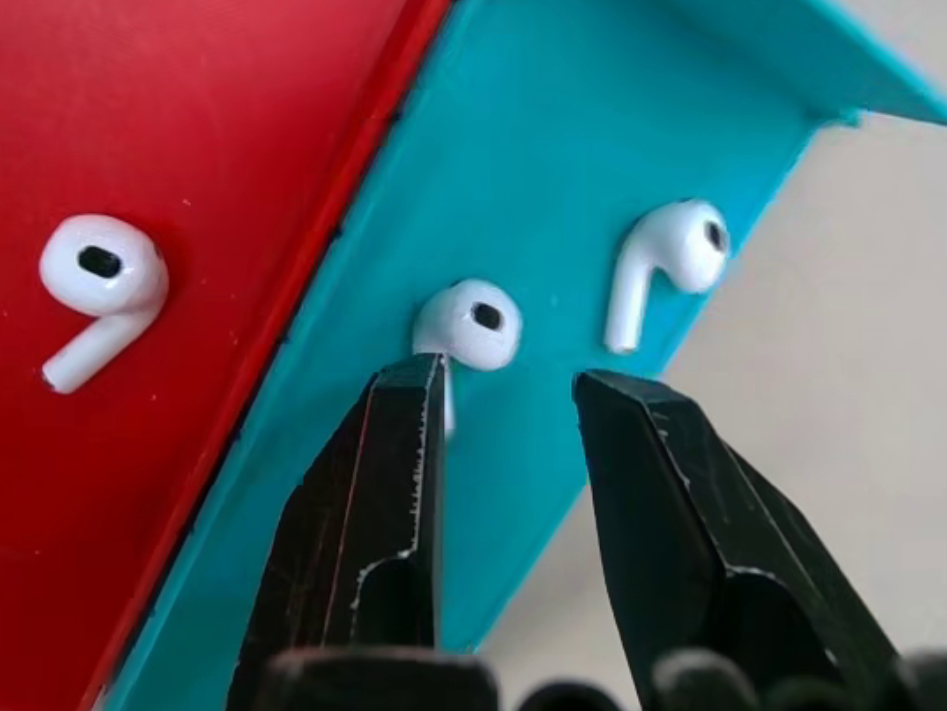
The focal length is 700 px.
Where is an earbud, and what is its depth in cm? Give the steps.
Location: (468, 321)
Edges: (419, 314), (484, 369)
Size in pixels = sqrt((484 - 419)^2 + (369 - 314)^2) = 85 px
Physical size: about 1.4 cm
Distance = focal length * physical size / size in pixels = 700 * 1.4 / 85 = 11.5 cm
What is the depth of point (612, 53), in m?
0.11
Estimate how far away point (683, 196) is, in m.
0.13
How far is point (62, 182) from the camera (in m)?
0.10
